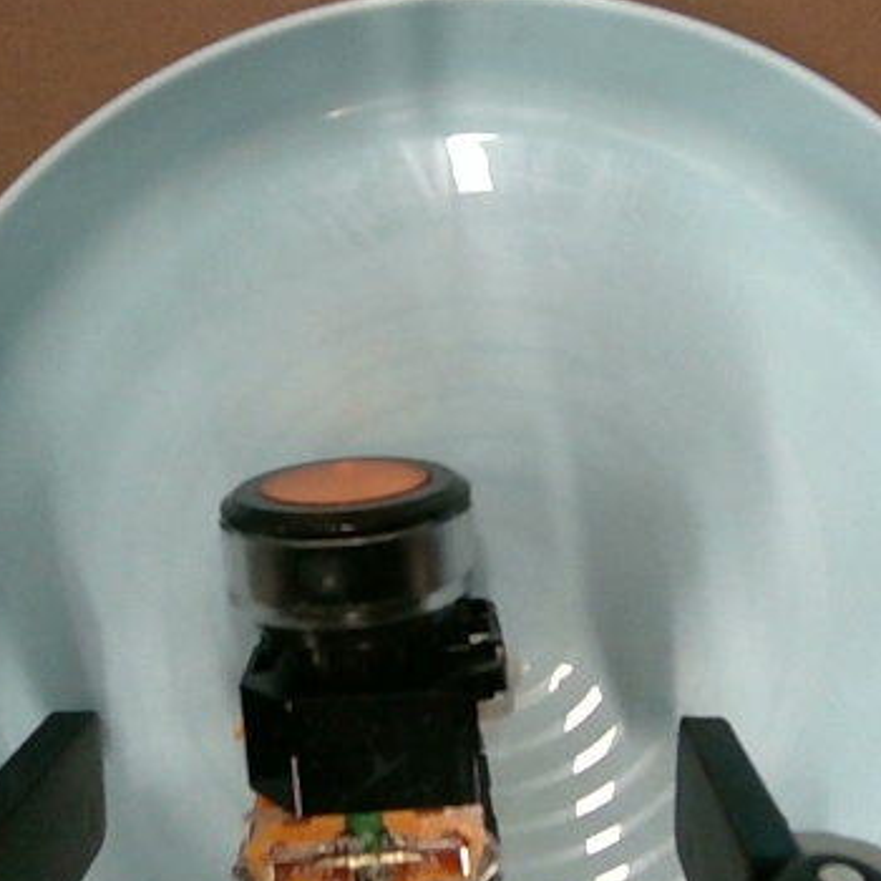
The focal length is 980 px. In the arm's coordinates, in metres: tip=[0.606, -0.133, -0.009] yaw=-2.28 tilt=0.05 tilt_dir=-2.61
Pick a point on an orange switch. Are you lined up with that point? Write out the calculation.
Orange switch: pixel (356, 728)
Spot straight below the gripper: (389, 769)
Offset right in the picture ≈ -0.003 m
Offset up in the picture ≈ 0.024 m
Picture right, in the arm's axes = (cos(yaw), sin(yaw)) = (cos(-2.28), sin(-2.28)) = (-0.651, -0.759)
Picture up, in the arm's axes = (-sin(yaw), cos(yaw)) = (0.759, -0.651)
Move = offset right × picture right + offset up × picture up = -0.003 × (-0.651, -0.759) + 0.024 × (0.759, -0.651) = (0.020, -0.013) m
Goal = tip + move = (0.606, -0.133) + (0.020, -0.013) = (0.626, -0.146) m
Length of the move = √(0.020² + (-0.013)²) = 0.024 m
Lined up (within 0.02 m)? 0.024 ≥ 0.02, so no
